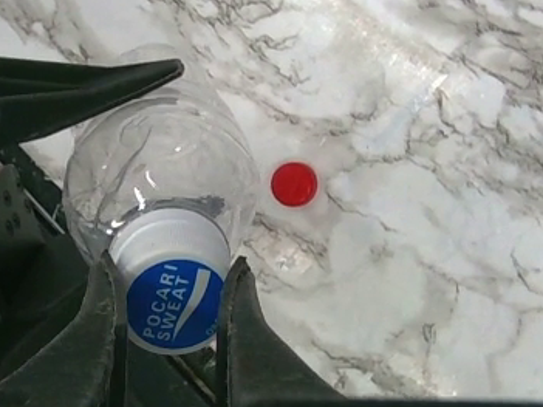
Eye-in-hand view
If the bottle seen at (163, 178) swapped spots with whatever lies at the centre of the frame, would the bottle seen at (163, 178) head left or right?
Answer:
Right.
Rebuilding this photo as paper cutout layers, should the bottle seen at (163, 178) be placed in front of the red cap seen at (293, 181)?
Answer:
Yes.
Were the wrist camera rolled upside down about its lens axis, would the red cap seen at (293, 181) show up to the right or left of the bottle seen at (163, 178)?
Answer:
Left.
